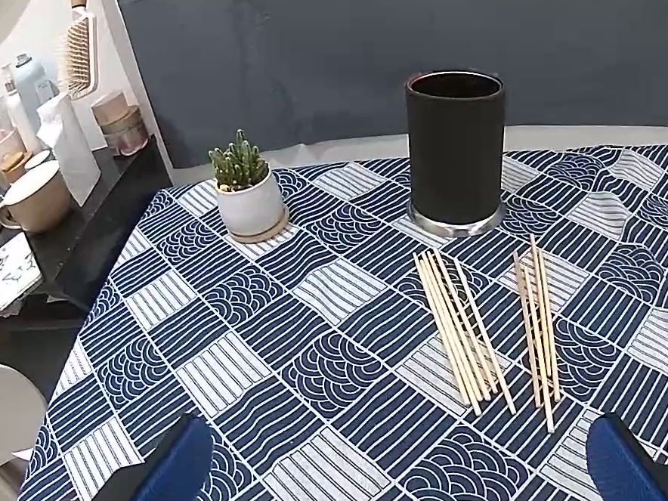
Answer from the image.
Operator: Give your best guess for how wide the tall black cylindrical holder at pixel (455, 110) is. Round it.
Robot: 10 cm
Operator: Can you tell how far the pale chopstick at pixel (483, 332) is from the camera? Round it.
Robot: 42 cm
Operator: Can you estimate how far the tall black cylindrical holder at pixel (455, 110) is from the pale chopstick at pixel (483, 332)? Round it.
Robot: 21 cm
